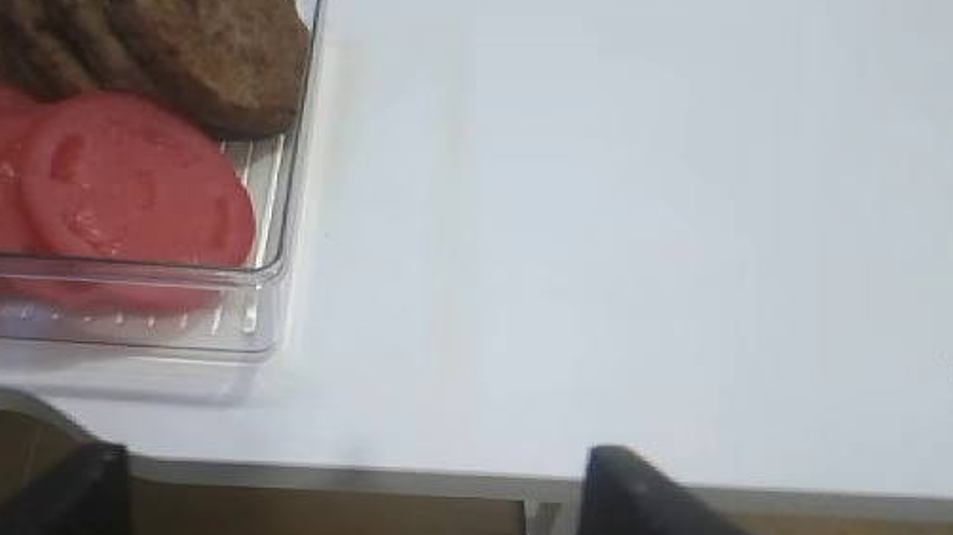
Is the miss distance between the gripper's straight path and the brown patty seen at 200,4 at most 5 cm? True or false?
false

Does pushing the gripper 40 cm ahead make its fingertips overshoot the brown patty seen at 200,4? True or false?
true

